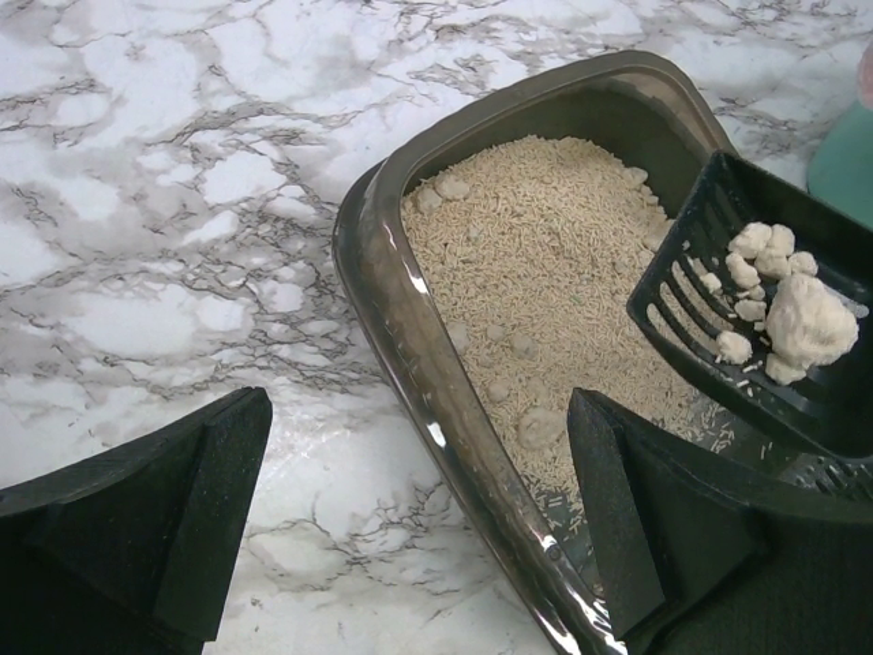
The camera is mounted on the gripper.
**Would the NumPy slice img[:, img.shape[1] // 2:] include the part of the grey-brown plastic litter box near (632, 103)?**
yes

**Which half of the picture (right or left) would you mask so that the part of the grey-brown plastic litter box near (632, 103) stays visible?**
left

